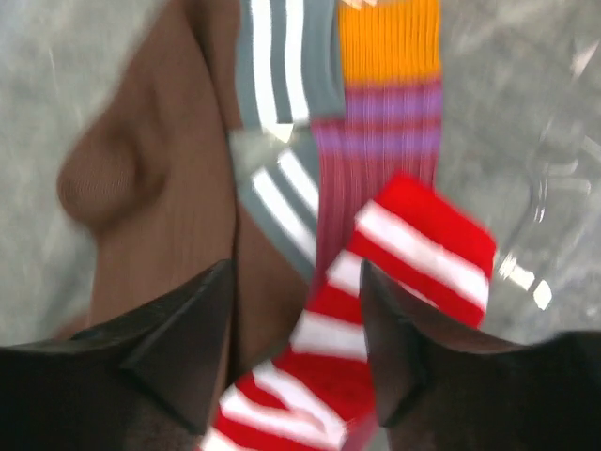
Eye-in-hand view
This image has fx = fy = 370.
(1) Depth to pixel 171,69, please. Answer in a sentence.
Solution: Along the camera's viewing axis, pixel 171,69 is 16.1 cm out.
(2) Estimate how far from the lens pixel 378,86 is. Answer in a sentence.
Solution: Looking through the camera, pixel 378,86 is about 19.3 cm away.
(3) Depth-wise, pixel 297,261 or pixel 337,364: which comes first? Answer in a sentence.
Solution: From the camera's viewpoint, the closer of pixel 297,261 and pixel 337,364 is pixel 337,364.
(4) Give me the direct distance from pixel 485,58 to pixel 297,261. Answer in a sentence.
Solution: The estimated distance from pixel 297,261 to pixel 485,58 is 15.6 cm.
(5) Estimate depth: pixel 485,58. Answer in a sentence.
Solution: In this image, the depth of pixel 485,58 is roughly 20.7 cm.
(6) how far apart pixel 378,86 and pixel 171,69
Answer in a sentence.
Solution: Pixel 171,69 lies at a distance from pixel 378,86 of about 10.3 cm.
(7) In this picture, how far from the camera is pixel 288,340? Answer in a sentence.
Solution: From the lens, pixel 288,340 is about 21.0 cm away.
